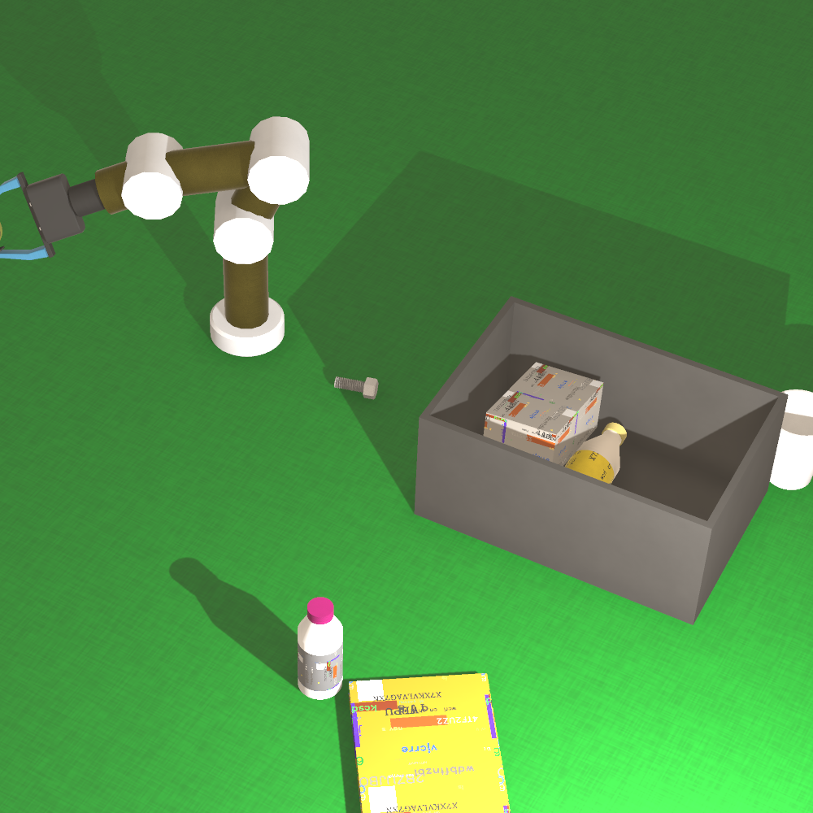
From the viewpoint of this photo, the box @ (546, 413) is two hundred fifty-six centimetres away.
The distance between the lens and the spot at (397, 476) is two hundred sixty-six centimetres.
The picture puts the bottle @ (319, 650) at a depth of two hundred thirty-three centimetres.
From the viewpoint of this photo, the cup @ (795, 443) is two hundred fifty-nine centimetres away.
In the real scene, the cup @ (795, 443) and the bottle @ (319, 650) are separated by sixty-eight centimetres, point to point.
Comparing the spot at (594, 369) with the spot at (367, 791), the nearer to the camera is the spot at (367, 791).
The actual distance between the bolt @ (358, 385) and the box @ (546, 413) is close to thirty-one centimetres.
